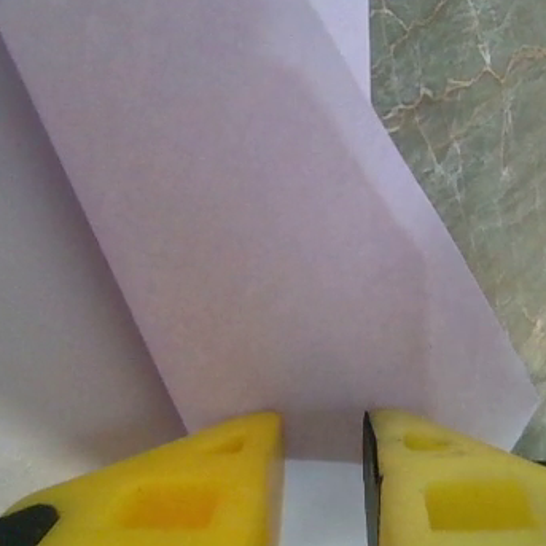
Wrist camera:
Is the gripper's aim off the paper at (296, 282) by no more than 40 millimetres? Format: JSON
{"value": true}

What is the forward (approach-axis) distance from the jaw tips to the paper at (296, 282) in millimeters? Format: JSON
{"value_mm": 8}

